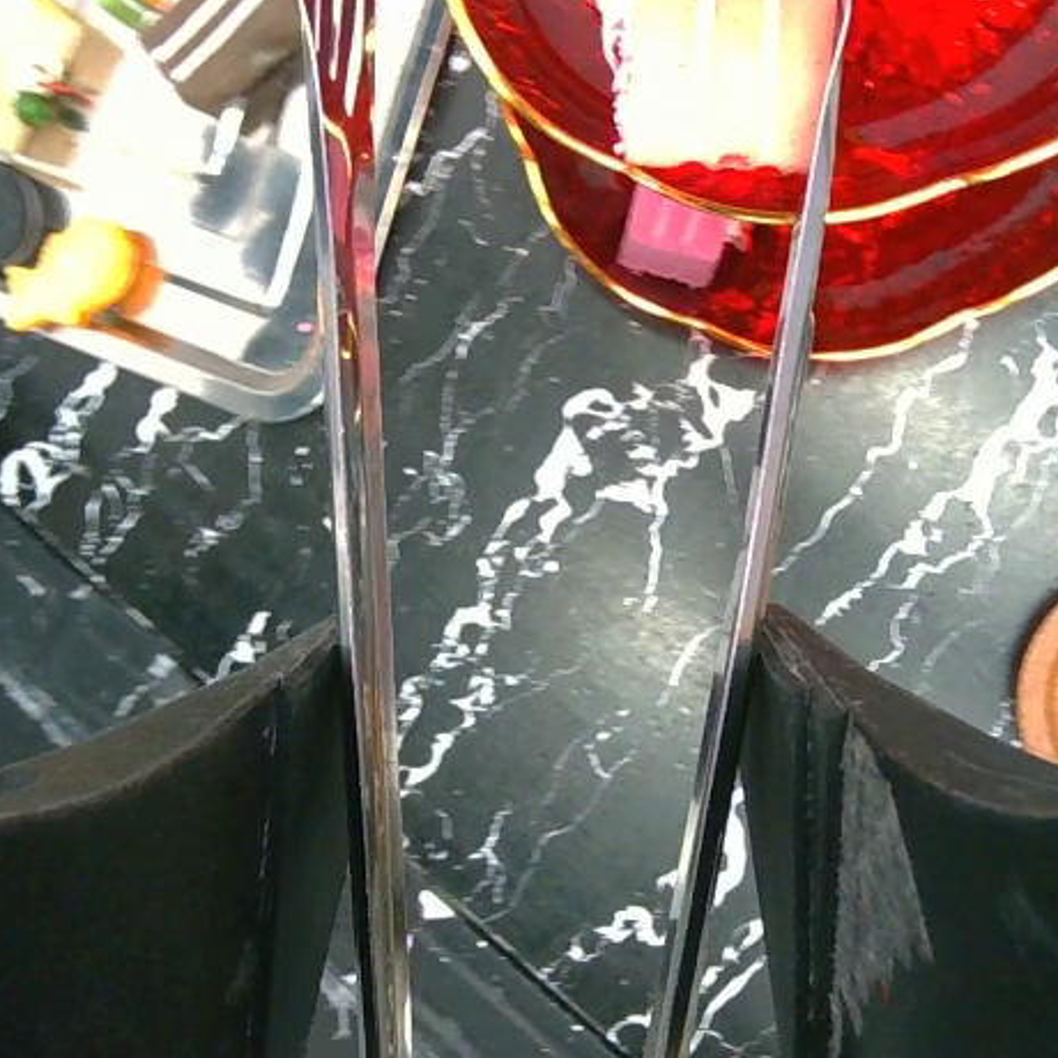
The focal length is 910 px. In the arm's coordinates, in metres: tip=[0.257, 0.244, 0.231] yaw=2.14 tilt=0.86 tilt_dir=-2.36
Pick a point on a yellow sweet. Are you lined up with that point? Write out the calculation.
Yellow sweet: at (90, 265)
Spot straight below the gripper: (704, 534)
Gap right in the image ≈ -0.259 m
Gap up in the image ≈ 0.112 m
Image right, in the arm's axes = (cos(yaw), sin(yaw)) = (cos(2.14), sin(2.14)) = (-0.539, 0.842)
Image up, in the arm's axes = (-sin(yaw), cos(yaw)) = (-0.842, -0.539)
Move = gap right * image right + gap up * image up = -0.259 * (-0.539, 0.842) + 0.112 * (-0.842, -0.539) = (0.045, -0.278) m
New position = tip + move = (0.257, 0.244) + (0.045, -0.278) = (0.302, -0.034) m
Length of the move = sqrt(0.045^2 + (-0.278)^2) = 0.282 m
Lined up (within 0.02 m)? 0.282 >= 0.02, so no
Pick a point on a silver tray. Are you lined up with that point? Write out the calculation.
Silver tray: at (228, 334)
Spot straight below the gripper: (704, 534)
Gap right in the image ≈ -0.206 m
Gap up in the image ≈ 0.084 m
Image right, in the arm's axes = (cos(yaw), sin(yaw)) = (cos(2.14), sin(2.14)) = (-0.539, 0.842)
Image up, in the arm's axes = (-sin(yaw), cos(yaw)) = (-0.842, -0.539)
Move = gap right * image right + gap up * image up = -0.206 * (-0.539, 0.842) + 0.084 * (-0.842, -0.539) = (0.040, -0.219) m
New position = tip + move = (0.257, 0.244) + (0.040, -0.219) = (0.297, 0.025) m
Length of the move = sqrt(0.040^2 + (-0.219)^2) = 0.223 m
Lined up (within 0.02 m)? 0.223 >= 0.02, so no
